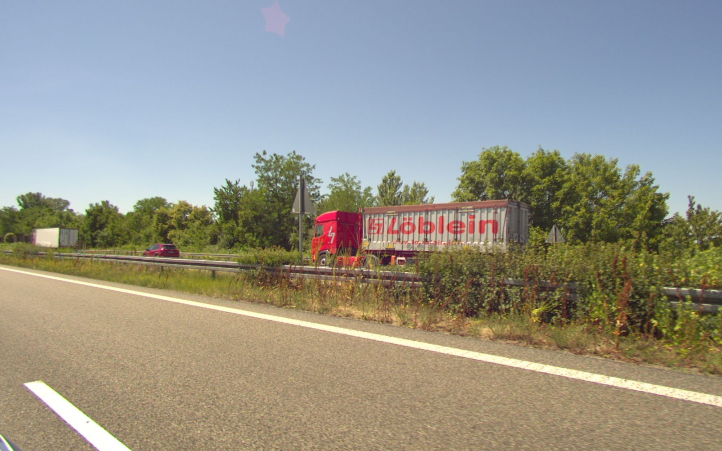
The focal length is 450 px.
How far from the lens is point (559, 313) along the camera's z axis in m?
6.59

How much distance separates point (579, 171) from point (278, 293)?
2554 cm

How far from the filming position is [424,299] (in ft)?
28.8

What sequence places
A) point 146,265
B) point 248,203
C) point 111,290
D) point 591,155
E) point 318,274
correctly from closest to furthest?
point 318,274 → point 111,290 → point 146,265 → point 591,155 → point 248,203

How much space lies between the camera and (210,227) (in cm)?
6079

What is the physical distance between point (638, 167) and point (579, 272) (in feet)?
90.1

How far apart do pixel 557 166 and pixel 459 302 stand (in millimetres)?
27796

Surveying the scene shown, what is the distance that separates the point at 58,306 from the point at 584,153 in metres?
32.8

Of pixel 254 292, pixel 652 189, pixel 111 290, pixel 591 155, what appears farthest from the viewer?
pixel 591 155

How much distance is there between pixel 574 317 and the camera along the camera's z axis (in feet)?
23.0

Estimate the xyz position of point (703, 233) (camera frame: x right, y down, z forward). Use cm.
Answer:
(1986, 47, 2554)

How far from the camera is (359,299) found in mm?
10489

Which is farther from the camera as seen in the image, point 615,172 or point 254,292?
point 615,172

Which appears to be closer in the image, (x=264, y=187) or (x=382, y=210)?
(x=382, y=210)

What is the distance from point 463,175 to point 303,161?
25713 millimetres

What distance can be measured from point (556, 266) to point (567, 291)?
29.6 inches

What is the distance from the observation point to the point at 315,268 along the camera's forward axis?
10730mm

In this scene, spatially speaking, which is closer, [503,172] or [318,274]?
[318,274]

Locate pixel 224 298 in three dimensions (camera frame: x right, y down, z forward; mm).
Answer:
(-3469, 1804, 11479)

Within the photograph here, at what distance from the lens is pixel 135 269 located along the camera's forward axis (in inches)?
713

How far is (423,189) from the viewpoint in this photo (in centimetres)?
5299

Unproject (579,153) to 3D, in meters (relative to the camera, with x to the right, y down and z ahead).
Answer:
(15.67, -5.00, 31.94)

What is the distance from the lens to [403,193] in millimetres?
52518
